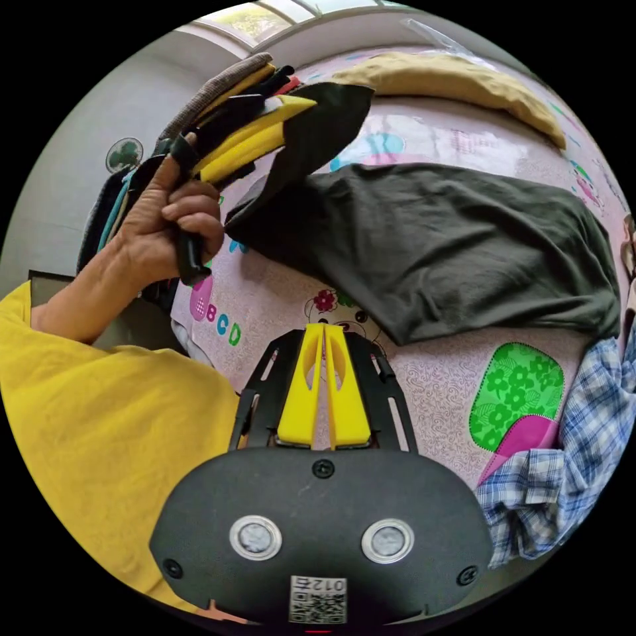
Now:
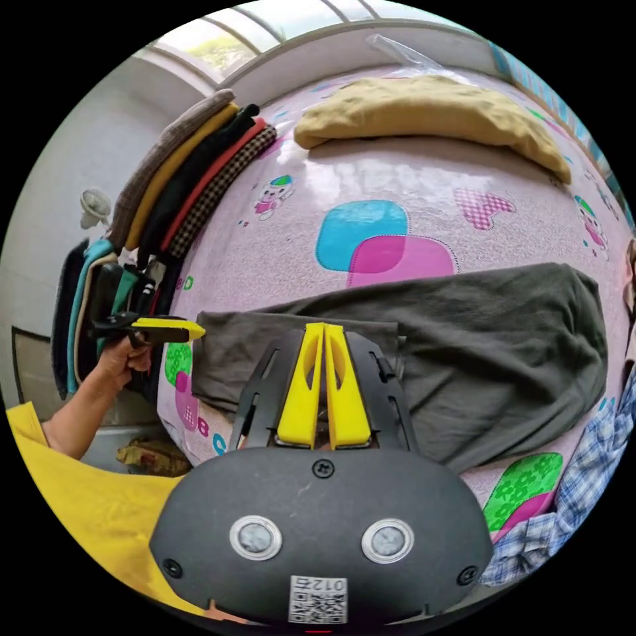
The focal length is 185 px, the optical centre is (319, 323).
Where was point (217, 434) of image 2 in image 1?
[223, 314]
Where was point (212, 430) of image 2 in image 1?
[219, 313]
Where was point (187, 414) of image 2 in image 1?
[199, 305]
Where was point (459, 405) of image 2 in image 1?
[433, 256]
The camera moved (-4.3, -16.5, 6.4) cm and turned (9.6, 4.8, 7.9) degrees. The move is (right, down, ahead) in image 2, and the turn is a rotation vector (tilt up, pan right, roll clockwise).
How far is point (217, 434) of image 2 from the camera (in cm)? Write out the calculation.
In image 1: (223, 314)
Lens distortion: too large to triangulate
Depth: about 33.5 cm
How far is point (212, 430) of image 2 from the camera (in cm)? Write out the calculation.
In image 1: (219, 313)
Lens distortion: too large to triangulate
Depth: about 34.5 cm
